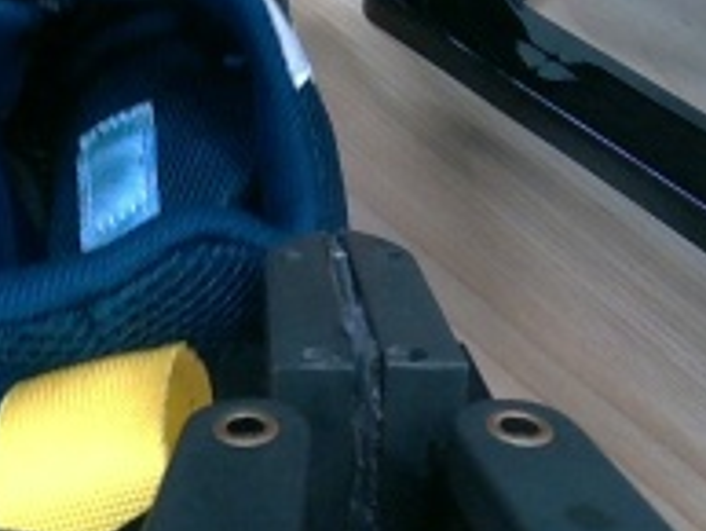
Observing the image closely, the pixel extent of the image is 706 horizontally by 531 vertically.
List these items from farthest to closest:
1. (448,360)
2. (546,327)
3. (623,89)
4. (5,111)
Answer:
(623,89), (546,327), (5,111), (448,360)

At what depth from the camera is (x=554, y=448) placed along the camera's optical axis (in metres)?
0.068

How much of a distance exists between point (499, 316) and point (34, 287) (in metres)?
0.137

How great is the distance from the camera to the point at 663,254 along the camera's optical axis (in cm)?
21.5

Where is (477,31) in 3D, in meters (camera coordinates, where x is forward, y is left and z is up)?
(0.244, -0.037, 0.071)

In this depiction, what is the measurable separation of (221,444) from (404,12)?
8.26 inches

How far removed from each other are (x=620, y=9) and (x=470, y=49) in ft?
0.194

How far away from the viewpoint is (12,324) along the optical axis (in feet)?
0.295

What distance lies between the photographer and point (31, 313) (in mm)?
90

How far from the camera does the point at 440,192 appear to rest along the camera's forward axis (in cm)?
22.7

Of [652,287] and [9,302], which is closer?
[9,302]

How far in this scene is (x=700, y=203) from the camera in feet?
0.694

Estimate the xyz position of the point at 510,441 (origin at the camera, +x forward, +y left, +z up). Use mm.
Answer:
(68, -13, -15)

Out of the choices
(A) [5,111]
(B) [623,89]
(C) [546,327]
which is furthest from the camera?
(B) [623,89]

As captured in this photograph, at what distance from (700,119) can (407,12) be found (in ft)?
0.294

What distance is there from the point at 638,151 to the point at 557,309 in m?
0.049

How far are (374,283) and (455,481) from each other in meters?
0.024

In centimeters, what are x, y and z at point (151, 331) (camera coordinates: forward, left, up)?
(9.2, 2.4, -0.8)

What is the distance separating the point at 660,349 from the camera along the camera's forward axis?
201mm

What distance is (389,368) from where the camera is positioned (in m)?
0.072

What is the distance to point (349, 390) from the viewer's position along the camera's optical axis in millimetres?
72

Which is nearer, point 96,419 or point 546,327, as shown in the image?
point 96,419
